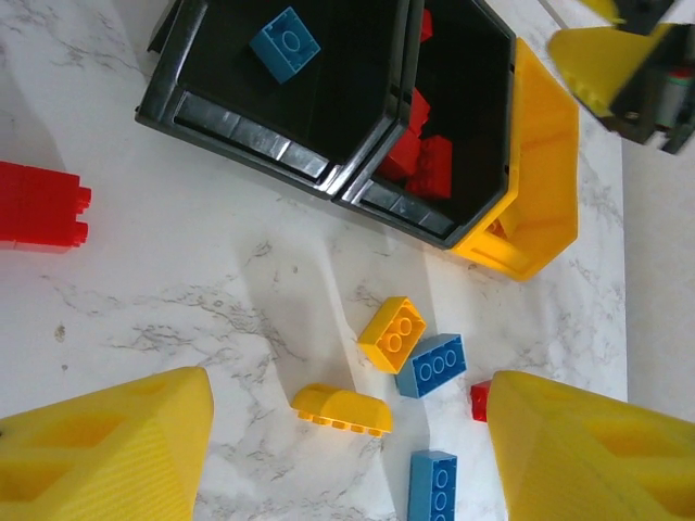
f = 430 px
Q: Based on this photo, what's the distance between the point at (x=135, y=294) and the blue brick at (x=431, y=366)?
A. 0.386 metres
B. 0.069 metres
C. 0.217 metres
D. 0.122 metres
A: C
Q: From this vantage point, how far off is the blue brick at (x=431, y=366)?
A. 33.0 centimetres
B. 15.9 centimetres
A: A
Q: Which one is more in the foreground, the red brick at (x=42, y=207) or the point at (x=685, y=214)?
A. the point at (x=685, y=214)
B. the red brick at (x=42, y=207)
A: B
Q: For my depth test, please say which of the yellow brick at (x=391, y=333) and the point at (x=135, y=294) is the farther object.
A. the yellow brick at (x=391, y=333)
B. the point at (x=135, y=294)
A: A
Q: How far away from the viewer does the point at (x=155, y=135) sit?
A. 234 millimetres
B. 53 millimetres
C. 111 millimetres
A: A
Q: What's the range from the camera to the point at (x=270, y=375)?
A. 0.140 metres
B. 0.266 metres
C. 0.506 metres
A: B
